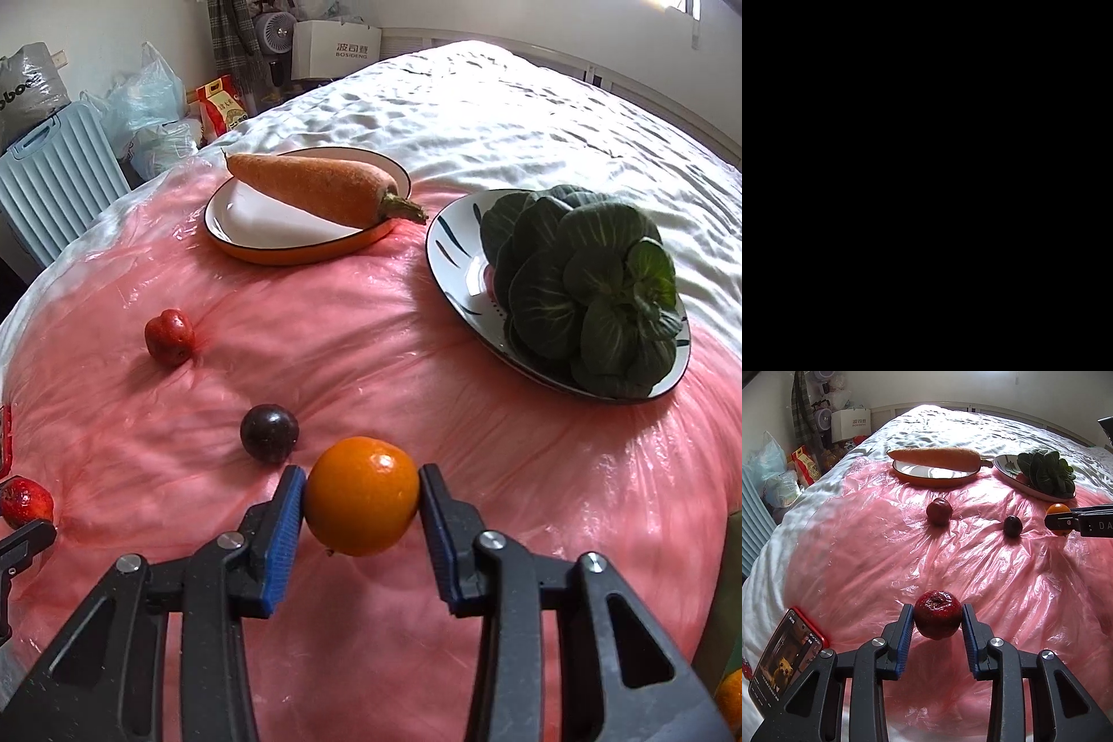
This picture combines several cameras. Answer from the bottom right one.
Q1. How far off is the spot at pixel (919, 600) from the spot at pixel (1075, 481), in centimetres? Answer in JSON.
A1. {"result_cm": 49.8}

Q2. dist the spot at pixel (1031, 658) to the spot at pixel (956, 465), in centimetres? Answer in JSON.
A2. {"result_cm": 31.6}

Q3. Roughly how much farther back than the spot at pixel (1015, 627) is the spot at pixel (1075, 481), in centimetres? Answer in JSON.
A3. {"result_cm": 18.5}

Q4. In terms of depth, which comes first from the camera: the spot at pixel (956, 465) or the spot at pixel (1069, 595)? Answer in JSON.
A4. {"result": "spot at pixel (1069, 595)"}

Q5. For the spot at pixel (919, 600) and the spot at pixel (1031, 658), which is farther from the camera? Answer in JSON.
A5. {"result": "spot at pixel (919, 600)"}

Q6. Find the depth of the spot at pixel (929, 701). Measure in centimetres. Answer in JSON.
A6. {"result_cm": 9.5}

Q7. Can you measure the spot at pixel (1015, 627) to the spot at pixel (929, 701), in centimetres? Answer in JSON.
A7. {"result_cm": 9.2}

